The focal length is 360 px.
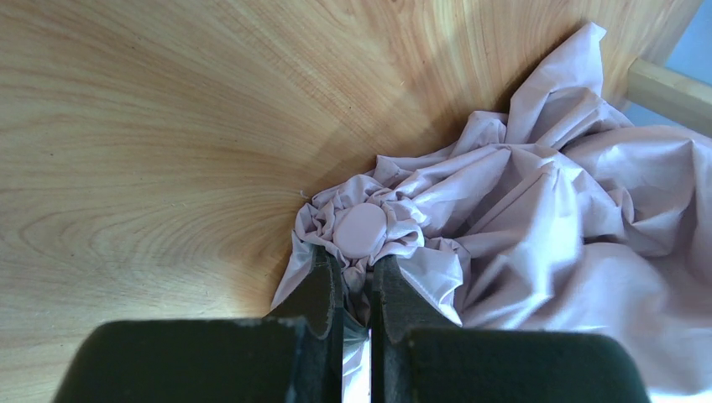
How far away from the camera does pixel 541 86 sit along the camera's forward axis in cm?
20.1

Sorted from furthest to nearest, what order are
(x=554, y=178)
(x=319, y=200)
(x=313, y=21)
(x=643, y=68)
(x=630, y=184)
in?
(x=643, y=68) > (x=630, y=184) > (x=554, y=178) > (x=319, y=200) > (x=313, y=21)

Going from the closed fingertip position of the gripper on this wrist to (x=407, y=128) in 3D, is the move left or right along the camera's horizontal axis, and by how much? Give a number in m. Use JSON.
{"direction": "right", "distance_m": 0.022}

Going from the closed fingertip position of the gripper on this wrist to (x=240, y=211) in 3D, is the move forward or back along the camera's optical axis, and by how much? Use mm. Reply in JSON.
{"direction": "back", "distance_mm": 28}

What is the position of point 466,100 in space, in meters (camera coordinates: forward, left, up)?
(0.187, -0.054, 0.054)

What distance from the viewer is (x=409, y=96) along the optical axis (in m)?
0.149

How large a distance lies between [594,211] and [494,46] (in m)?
0.093

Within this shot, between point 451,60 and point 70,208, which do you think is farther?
point 451,60

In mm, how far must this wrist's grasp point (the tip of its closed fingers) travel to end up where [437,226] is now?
37

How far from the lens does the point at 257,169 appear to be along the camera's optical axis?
0.115 meters

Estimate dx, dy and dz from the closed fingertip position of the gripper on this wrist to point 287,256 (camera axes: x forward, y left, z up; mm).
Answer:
(10, 32, -5)

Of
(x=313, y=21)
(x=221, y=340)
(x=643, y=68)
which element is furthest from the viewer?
(x=643, y=68)

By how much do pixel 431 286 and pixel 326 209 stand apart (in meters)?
0.048

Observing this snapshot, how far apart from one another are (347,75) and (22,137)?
3.24 inches

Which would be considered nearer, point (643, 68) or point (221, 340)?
point (221, 340)

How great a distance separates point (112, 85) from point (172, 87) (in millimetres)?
12

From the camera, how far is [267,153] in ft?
0.374

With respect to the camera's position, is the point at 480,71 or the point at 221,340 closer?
the point at 221,340

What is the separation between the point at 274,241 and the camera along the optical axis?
14.6 centimetres

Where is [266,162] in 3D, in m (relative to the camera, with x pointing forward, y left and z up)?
(0.116, 0.031, 0.014)

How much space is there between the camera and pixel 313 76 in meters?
0.108

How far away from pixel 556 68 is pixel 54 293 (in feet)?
0.800

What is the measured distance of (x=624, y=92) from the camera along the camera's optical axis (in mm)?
526

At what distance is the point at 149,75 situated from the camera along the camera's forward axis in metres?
0.076

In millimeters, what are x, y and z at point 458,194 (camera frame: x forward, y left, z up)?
(162, -43, 5)

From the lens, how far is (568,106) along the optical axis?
197 millimetres
